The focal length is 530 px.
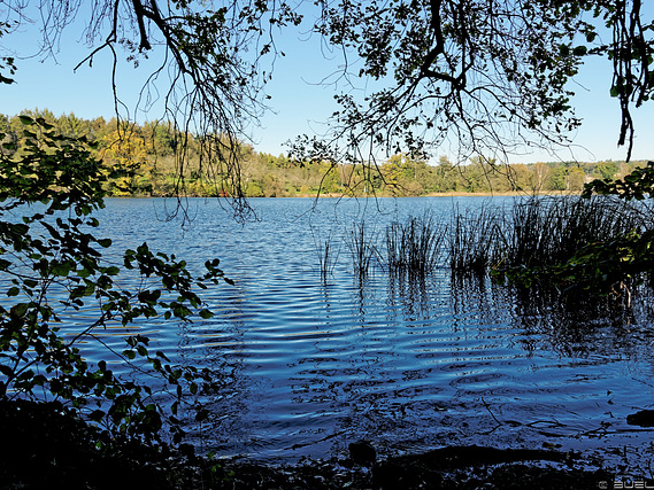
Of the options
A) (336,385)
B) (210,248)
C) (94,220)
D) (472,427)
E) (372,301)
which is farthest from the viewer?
(210,248)

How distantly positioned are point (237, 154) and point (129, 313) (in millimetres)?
1744

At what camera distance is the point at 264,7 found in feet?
13.1

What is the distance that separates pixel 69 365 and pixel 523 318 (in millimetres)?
7132

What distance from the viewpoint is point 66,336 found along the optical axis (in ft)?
21.6

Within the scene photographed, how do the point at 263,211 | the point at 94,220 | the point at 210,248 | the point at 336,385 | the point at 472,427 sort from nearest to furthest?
the point at 94,220 < the point at 472,427 < the point at 336,385 < the point at 210,248 < the point at 263,211

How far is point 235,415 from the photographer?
431 centimetres

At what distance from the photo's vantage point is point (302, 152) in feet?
14.6

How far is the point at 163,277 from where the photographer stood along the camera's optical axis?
223 cm

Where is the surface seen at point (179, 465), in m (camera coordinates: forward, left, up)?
(3.31, 0.93, -1.39)

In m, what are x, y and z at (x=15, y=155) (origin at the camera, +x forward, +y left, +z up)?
(2.90, 1.73, 0.50)

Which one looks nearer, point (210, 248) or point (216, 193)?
point (216, 193)

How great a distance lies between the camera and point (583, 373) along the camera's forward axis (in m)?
5.40

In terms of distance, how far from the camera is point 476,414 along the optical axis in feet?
14.3

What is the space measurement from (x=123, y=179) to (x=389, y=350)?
429cm

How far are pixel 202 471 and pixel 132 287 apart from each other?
7635 mm

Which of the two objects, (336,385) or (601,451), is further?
(336,385)

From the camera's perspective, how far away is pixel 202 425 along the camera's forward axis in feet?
13.5

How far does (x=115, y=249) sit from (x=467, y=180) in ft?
48.5

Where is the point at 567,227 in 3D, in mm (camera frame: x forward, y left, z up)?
(9439, -4226, 303)

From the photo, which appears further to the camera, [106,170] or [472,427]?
[472,427]

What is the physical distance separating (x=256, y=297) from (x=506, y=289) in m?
4.85

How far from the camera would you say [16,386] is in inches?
88.8
